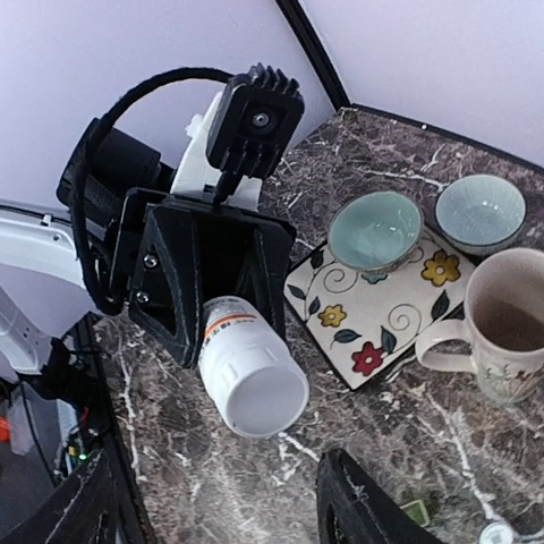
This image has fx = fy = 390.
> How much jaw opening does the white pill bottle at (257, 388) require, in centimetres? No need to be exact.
3 cm
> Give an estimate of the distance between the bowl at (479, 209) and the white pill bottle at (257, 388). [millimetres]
430 mm
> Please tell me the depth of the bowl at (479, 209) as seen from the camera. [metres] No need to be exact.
0.39 m
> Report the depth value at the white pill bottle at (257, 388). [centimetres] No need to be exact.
11 cm
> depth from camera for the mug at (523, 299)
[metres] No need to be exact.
0.26 m
